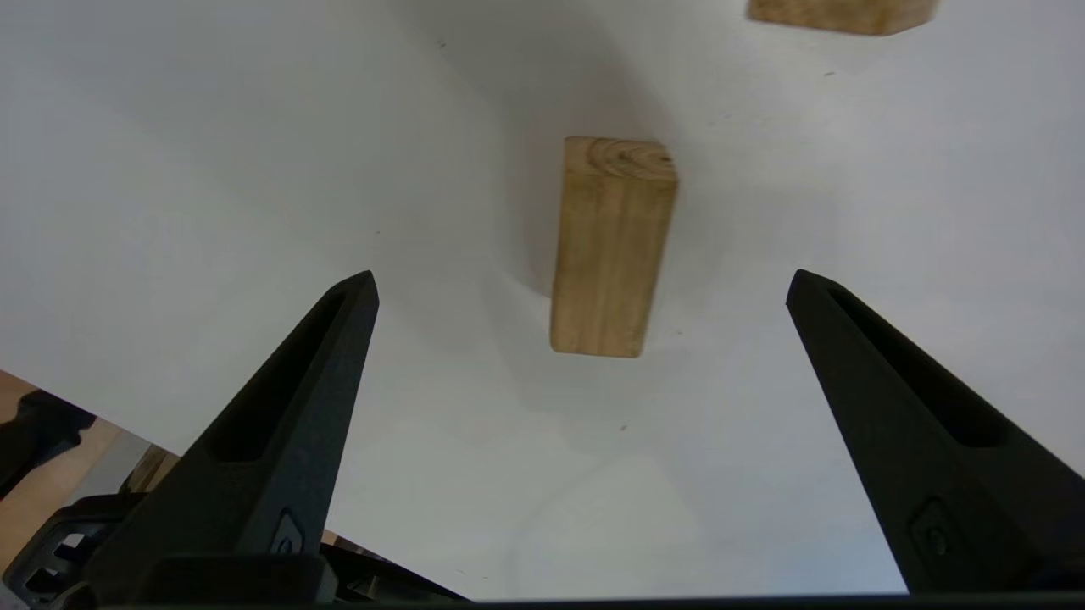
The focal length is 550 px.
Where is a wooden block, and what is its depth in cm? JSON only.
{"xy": [620, 172], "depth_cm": 14.1}
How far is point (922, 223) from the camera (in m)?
0.179
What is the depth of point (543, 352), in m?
0.211
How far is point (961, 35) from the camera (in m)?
0.146
